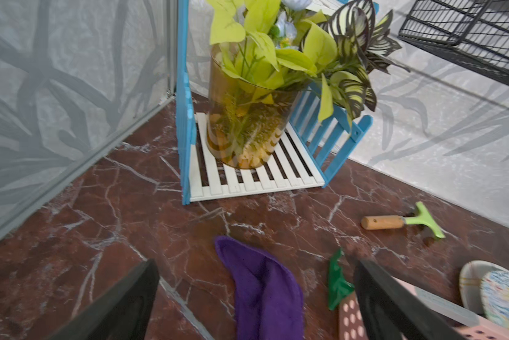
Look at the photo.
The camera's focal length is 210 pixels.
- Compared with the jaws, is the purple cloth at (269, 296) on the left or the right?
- right
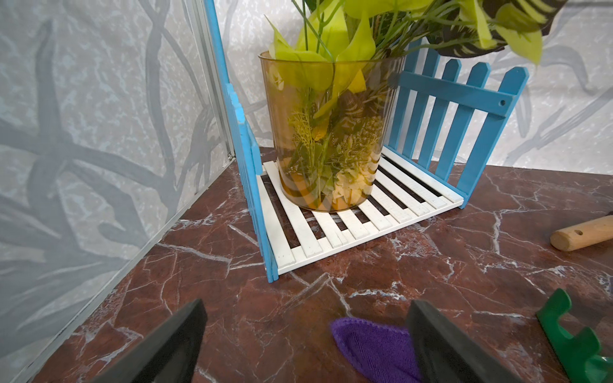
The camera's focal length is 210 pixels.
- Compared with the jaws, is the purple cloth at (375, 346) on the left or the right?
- right
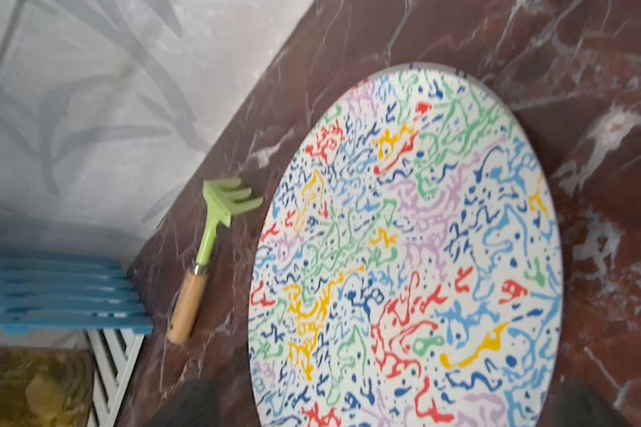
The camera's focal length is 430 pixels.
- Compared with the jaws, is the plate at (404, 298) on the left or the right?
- right
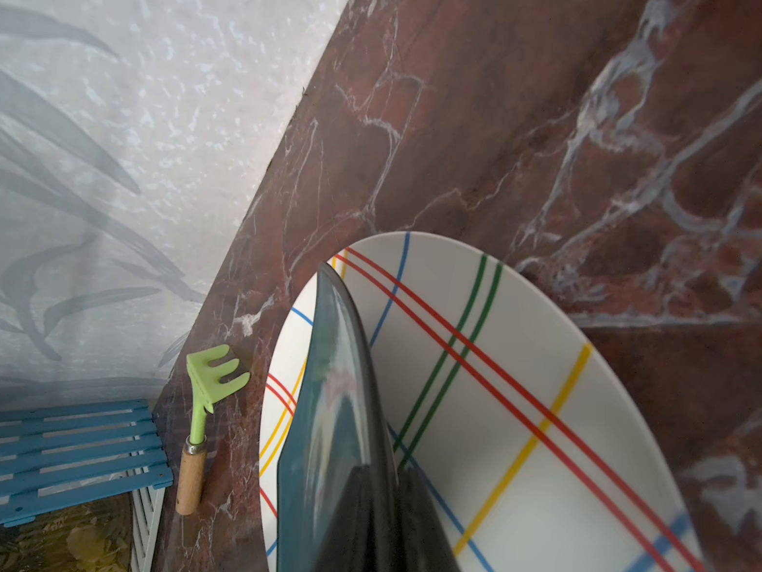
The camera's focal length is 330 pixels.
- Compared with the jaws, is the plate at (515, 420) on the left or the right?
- right
